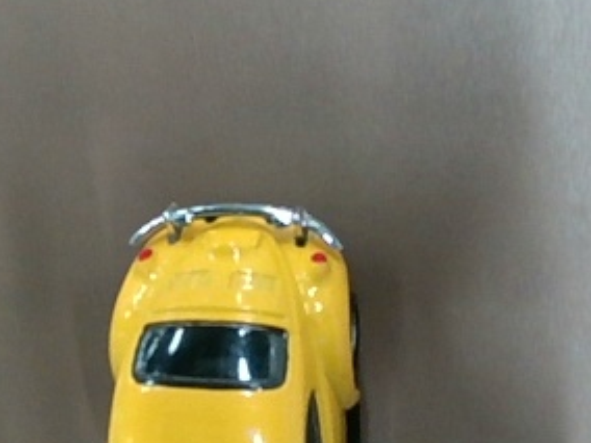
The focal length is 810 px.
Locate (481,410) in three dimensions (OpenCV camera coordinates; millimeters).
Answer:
(36, 36, 157)

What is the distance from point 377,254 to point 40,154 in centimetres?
7.2

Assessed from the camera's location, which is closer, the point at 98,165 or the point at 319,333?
the point at 319,333

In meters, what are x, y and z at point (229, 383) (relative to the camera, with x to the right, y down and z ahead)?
(-0.011, 0.026, 0.132)

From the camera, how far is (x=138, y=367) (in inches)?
5.27

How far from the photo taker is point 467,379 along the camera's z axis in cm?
15.6

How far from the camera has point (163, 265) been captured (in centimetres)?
14.2

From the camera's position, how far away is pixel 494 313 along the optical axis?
15.4 cm

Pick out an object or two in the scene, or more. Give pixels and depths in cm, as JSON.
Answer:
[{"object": "yellow beetle car", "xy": [223, 435], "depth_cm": 13.0}]

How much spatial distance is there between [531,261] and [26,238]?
10.2 cm

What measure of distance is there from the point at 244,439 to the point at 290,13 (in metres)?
0.079

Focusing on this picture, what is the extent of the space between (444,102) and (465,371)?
2.03 inches

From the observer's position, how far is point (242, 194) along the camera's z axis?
0.159 meters

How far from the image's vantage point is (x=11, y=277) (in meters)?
0.169

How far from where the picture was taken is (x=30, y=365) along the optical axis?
17.1 centimetres

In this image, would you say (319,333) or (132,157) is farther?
(132,157)

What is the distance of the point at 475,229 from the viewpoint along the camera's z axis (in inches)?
6.01
